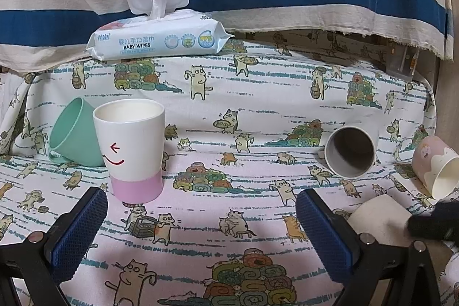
Operator: Give the depth of the cat-print cloth at column 214, row 266 relative to the camera. No need to be exact. Answer in a sentence.
Robot: The cat-print cloth at column 214, row 266 lies at roughly 7 inches from the camera.
Operator: wondering how long the white-and-pink smiley cup at column 128, row 126 is
No need to be exact. Answer in a sentence.
Robot: The longest measurement of the white-and-pink smiley cup at column 128, row 126 is around 5 inches.
